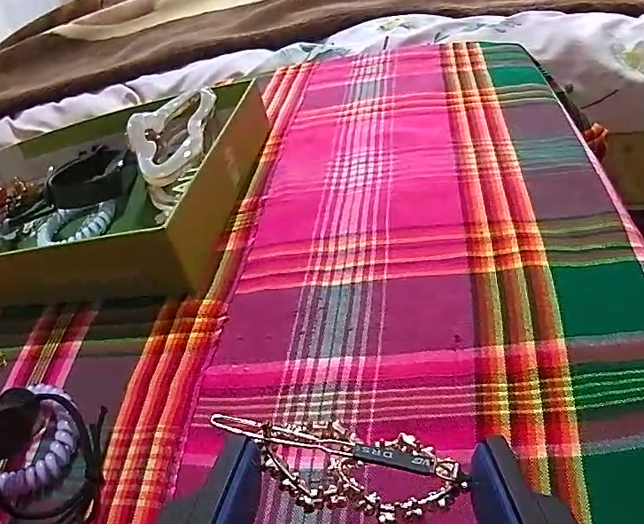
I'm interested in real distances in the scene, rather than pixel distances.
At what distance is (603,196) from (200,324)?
181 millimetres

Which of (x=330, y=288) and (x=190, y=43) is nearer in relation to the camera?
(x=330, y=288)

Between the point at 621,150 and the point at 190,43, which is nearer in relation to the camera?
the point at 621,150

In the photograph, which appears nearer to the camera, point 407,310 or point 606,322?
point 606,322

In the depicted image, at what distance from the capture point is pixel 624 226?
200 millimetres

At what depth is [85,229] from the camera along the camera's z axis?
28.0cm

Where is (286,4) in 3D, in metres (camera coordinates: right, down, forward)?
(-0.058, -0.388, 0.758)

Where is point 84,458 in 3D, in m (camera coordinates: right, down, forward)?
(-0.086, 0.068, 0.173)

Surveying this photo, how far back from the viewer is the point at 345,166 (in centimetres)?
28.0

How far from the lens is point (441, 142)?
10.94 inches

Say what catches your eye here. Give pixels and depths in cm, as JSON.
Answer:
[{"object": "gold hair clip", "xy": [366, 473], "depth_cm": 13.1}]

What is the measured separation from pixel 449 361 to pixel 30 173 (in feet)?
1.163

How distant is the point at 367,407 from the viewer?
16.7 cm

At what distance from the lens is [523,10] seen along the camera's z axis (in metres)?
0.601

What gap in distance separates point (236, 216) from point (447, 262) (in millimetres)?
111

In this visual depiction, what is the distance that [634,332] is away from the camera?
161 millimetres

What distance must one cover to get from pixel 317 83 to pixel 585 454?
0.311 m

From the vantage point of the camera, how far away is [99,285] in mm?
235
